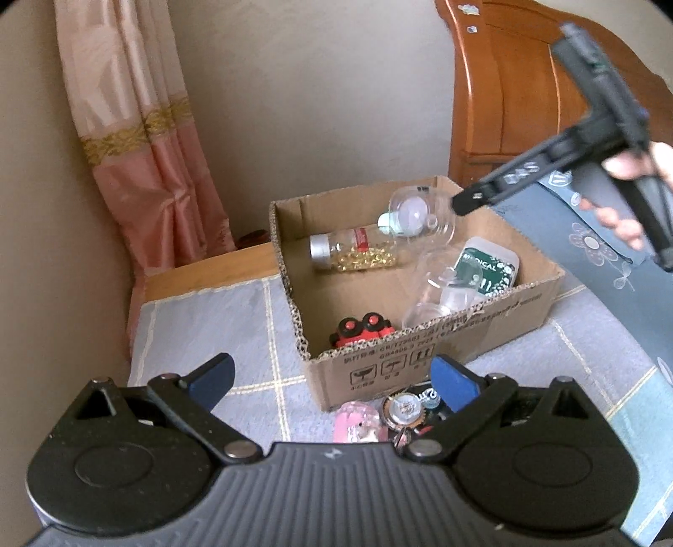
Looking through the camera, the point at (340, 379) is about 21.3 cm away.
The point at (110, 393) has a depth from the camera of 7.1 cm.
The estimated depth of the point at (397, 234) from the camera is 36.2 cm.
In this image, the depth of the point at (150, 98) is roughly 40.2 cm.
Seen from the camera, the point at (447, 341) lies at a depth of 22.6 cm.
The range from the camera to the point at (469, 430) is 6.5 cm.
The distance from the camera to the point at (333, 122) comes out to 81.4 cm.
